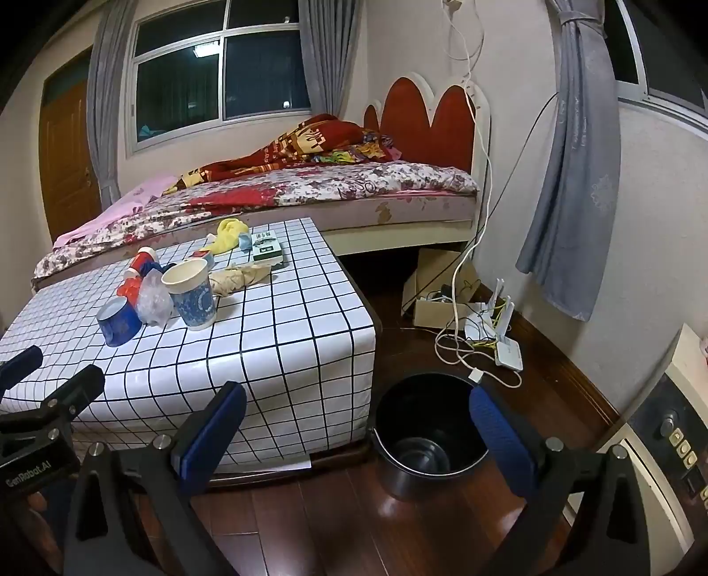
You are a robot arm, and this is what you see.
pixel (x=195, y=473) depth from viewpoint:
6.6 centimeters
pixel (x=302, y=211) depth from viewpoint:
80.3 centimeters
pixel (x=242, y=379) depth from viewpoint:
30.0 centimeters
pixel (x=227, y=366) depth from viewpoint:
29.4 centimeters
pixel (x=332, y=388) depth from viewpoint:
36.9 centimeters
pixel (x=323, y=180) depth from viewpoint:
84.4 centimeters
